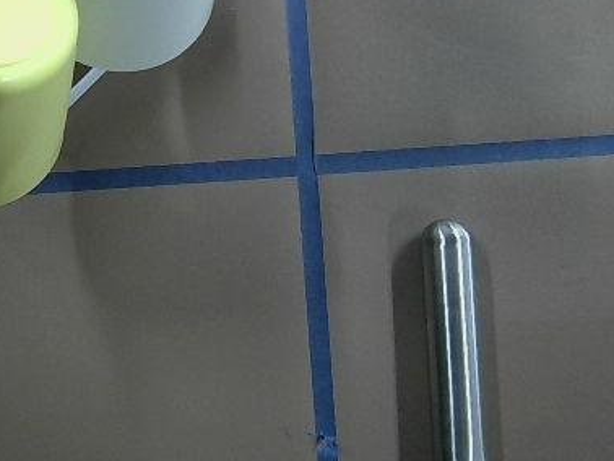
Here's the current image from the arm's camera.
**Question:** Say the depth of the metal muddler located at [457, 409].
**Answer:** About 0.358m.

**Question:** Where along the depth axis is the point at [104, 414], counting from the camera?
**Answer:** About 0.352m.

**Question:** Estimate how far the metal muddler located at [457, 409] lies from the point at [566, 310] in the physical scene.
**Answer:** About 0.073m.

**Question:** What's the range from the camera to the point at [179, 421]?
**Answer:** About 0.356m.

**Question:** Need depth of the point at [566, 310] from the camera.
**Answer:** About 0.377m.

**Question:** Could you estimate how far the point at [426, 357] is from the camera?
**Answer:** About 0.370m.

**Question:** How far does the point at [150, 111] lie from the point of view of this shot?
**Answer:** About 0.356m.

